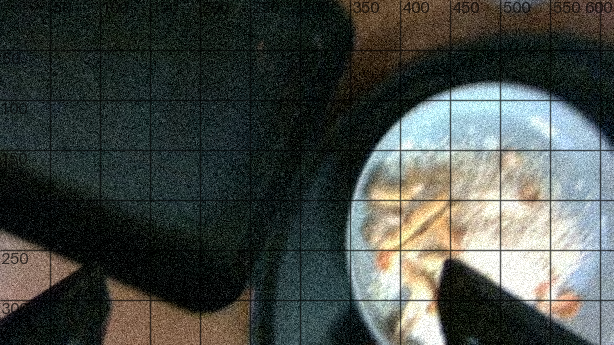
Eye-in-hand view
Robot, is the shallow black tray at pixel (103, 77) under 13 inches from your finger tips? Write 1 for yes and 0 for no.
1
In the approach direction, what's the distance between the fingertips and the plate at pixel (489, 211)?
5.6 inches
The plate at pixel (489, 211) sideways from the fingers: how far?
Right: 5.1 inches
